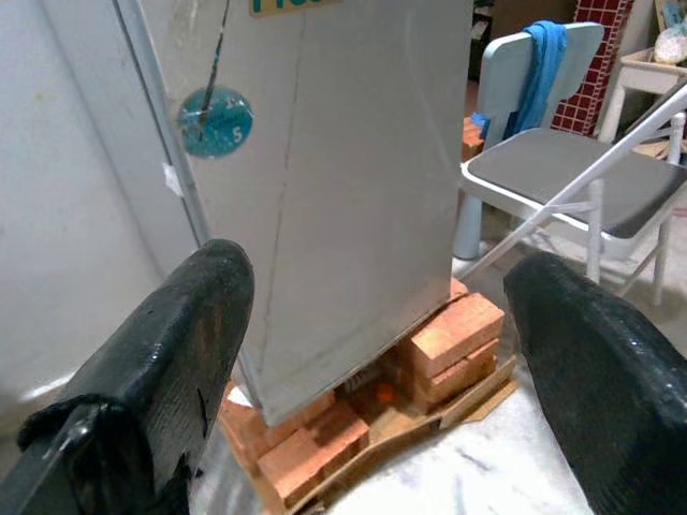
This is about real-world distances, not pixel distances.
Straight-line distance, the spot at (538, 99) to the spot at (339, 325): 76.5 centimetres.
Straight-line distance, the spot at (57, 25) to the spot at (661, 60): 183.8 centimetres.
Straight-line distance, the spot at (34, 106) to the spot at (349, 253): 56.9 centimetres.
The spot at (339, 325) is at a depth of 67.3 centimetres.
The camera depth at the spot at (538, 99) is 103.7 centimetres.
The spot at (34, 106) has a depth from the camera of 69.9 centimetres.
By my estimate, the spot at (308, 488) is 75.4 centimetres from the camera.
